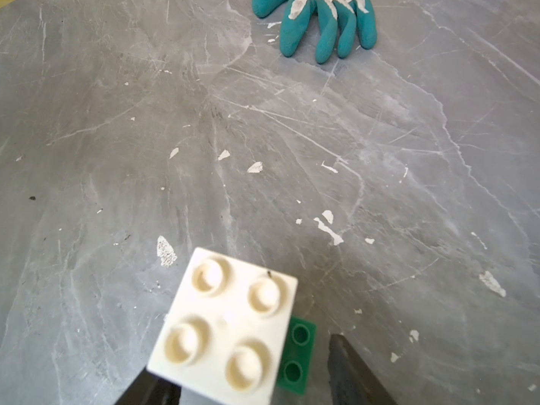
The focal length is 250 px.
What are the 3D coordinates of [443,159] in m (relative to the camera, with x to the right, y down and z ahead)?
(0.132, -0.031, 0.208)

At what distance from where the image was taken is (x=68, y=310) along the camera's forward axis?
0.15 metres

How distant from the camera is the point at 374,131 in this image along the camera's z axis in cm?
22.1

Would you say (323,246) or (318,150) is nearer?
(323,246)

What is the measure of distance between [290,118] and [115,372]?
211 mm

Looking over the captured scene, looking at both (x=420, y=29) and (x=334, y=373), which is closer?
(x=334, y=373)

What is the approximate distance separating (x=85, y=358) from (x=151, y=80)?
22.9 cm

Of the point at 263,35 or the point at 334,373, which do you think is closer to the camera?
the point at 334,373

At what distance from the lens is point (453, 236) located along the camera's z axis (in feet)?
0.59

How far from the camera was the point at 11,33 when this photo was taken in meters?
0.29

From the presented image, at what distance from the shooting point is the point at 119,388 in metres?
0.14

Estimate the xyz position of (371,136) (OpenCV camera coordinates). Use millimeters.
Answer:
(83, -51, 218)

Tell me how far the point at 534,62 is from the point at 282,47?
0.23 m

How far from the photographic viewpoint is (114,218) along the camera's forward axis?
0.18m

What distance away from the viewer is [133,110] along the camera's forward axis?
23.3 cm

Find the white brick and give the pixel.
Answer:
(224, 329)

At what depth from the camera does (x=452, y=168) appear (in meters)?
0.20

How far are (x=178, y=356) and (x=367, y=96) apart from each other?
0.24m
